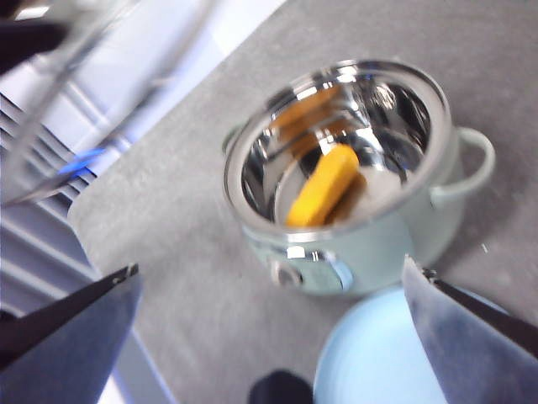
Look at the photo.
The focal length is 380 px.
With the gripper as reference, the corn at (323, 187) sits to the right.
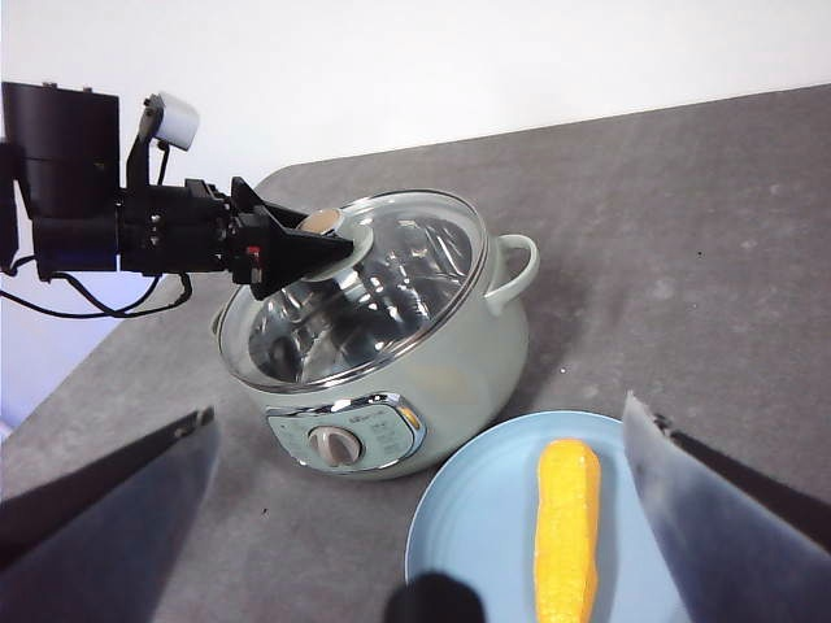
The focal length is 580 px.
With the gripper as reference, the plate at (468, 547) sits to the right.
